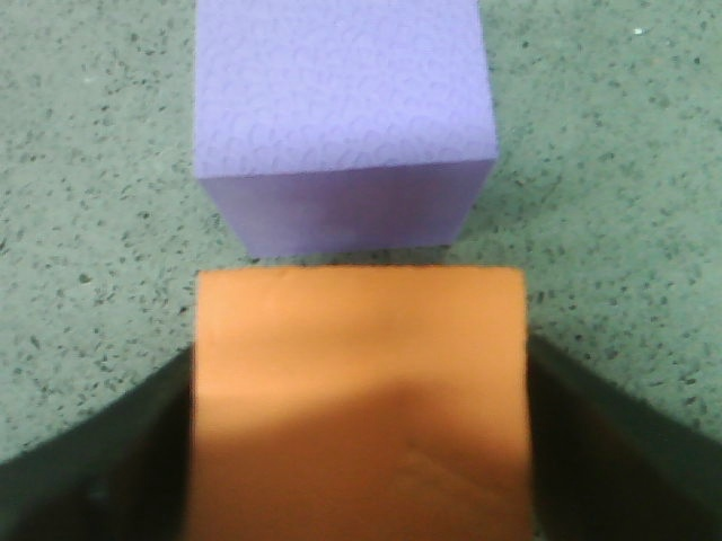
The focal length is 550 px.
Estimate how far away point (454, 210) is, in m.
0.135
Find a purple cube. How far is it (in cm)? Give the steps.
Pixel: (346, 132)
Endpoints: (195, 128), (494, 128)
Apparent size = 494 - 195 = 299 px
True size ≈ 6.0 cm
Depth = focal length * true size / apparent size = 550 * 6.0 / 299 = 11.0 cm
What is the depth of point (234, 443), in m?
0.084
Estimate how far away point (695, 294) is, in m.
0.160
